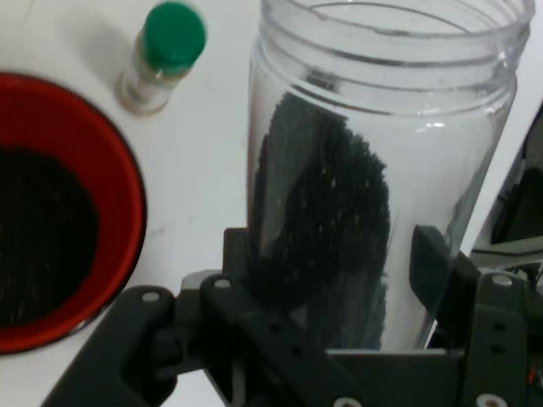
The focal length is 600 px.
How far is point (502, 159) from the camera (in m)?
0.564
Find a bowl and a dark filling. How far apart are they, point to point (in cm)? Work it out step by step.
Bowl: pixel (116, 190), depth ≈ 37.2 cm
Dark filling: pixel (2, 237), depth ≈ 38.4 cm
Difference in the image plane ≈ 8.0 cm
Depth difference = 38.4 − 37.2 = 1.2 cm
Distance = √(difference in the image plane² + depth difference²) = √(8.0² + 1.2²) = 8.1 cm
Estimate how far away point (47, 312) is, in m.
0.379
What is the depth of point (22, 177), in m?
0.394
